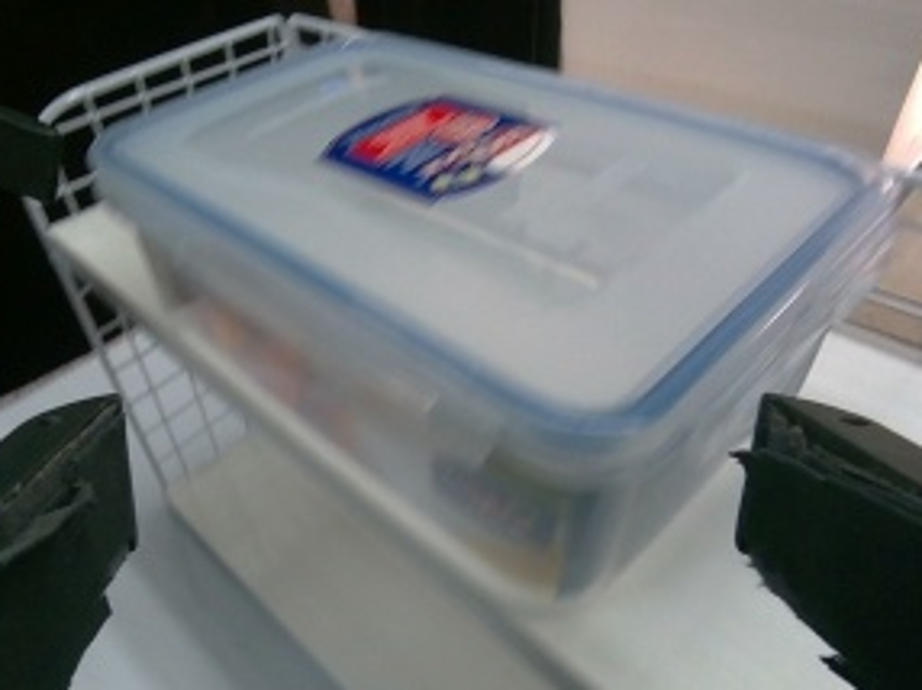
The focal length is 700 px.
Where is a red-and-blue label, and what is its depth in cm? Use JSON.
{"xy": [440, 146], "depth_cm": 19.9}
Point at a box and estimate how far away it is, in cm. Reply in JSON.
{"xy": [517, 262], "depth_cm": 15.6}
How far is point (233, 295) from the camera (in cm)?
18.3
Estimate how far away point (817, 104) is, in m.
1.44
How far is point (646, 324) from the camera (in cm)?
13.9
